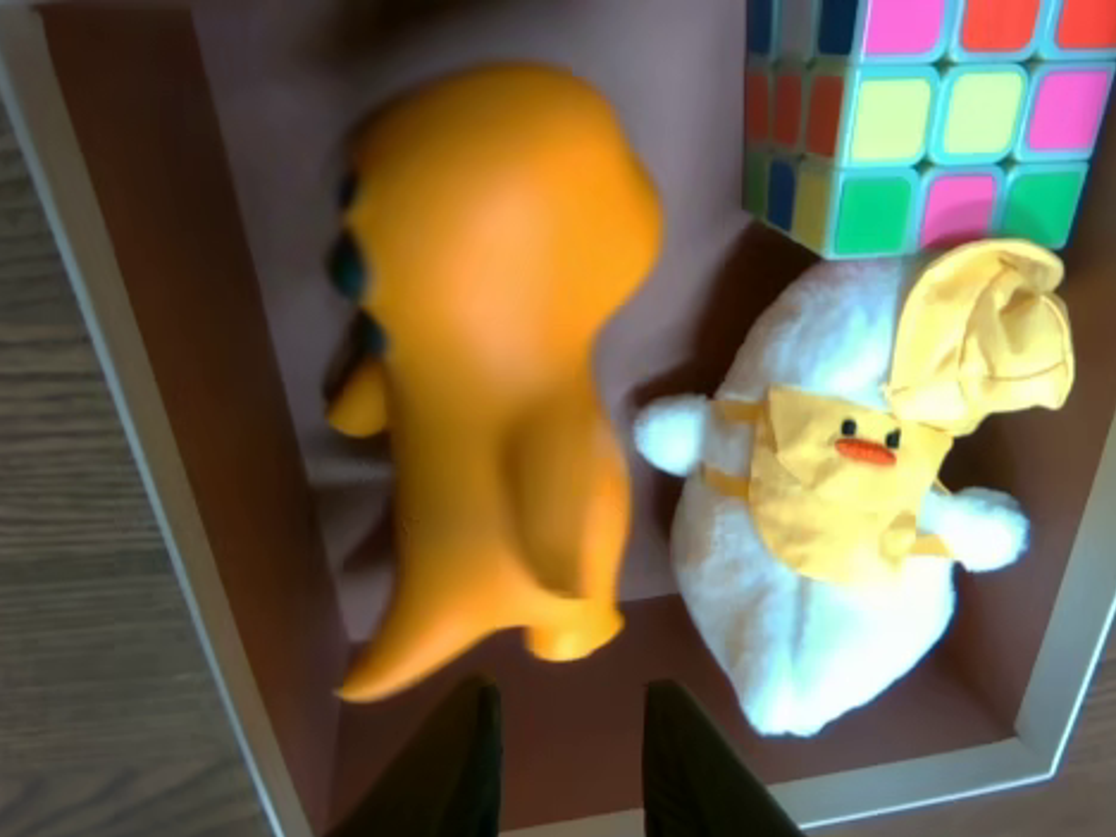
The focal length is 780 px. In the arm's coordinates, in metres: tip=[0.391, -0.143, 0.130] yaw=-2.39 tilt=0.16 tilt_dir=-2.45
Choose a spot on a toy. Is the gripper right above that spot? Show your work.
Toy: at (494, 251)
Where the gripper would land: (514, 443)
Error right in the picture ≈ -0.003 m
Error up in the picture ≈ 0.038 m
Picture right, in the arm's axes = (cos(yaw), sin(yaw)) = (cos(-2.39), sin(-2.39)) = (-0.731, -0.683)
Picture up, in the arm's axes = (-sin(yaw), cos(yaw)) = (0.683, -0.731)
Move = error right × picture right + error up × picture up = -0.003 × (-0.731, -0.683) + 0.038 × (0.683, -0.731) = (0.028, -0.026) m
New position = tip + move = (0.391, -0.143) + (0.028, -0.026) = (0.419, -0.169) m
Length of the move = √(0.028² + (-0.026)²) = 0.038 m
Lined up (within 0.02 m)? 0.038 ≥ 0.02, so no
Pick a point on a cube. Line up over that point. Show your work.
Cube: at (978, 118)
Where the gripper would land: (514, 443)
Error right in the picture ≈ 0.093 m
Error up in the picture ≈ 0.061 m
Picture right, in the arm's axes = (cos(yaw), sin(yaw)) = (cos(-2.39), sin(-2.39)) = (-0.731, -0.683)
Picture up, in the arm's axes = (-sin(yaw), cos(yaw)) = (0.683, -0.731)
Move = error right × picture right + error up × picture up = 0.093 × (-0.731, -0.683) + 0.061 × (0.683, -0.731) = (-0.026, -0.108) m
New position = tip + move = (0.391, -0.143) + (-0.026, -0.108) = (0.365, -0.251) m
Length of the move = √((-0.026)² + (-0.108)²) = 0.111 m
Lined up to begin with (within 0.02 m)? 0.111 ≥ 0.02, so no
